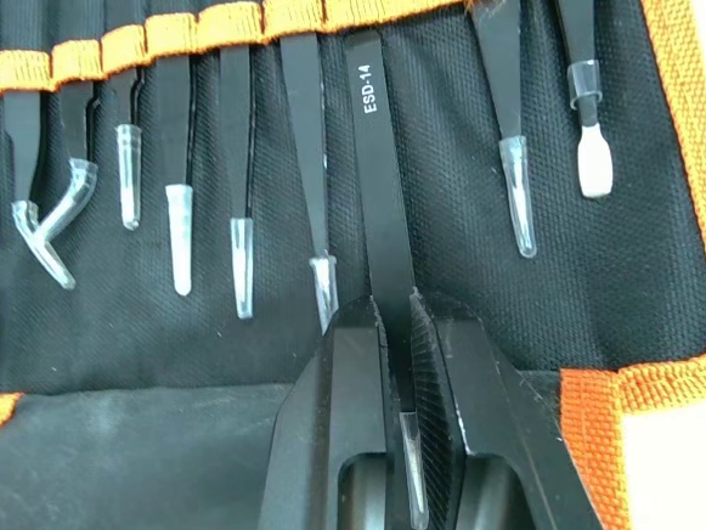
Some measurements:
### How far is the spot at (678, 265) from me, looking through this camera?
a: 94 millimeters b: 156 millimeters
a

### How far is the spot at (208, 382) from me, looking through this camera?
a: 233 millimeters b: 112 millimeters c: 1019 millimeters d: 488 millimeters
b

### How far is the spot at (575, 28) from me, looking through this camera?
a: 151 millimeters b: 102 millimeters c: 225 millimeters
b

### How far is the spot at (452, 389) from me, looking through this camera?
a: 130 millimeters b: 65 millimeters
b

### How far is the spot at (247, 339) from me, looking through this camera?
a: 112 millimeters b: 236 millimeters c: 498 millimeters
a

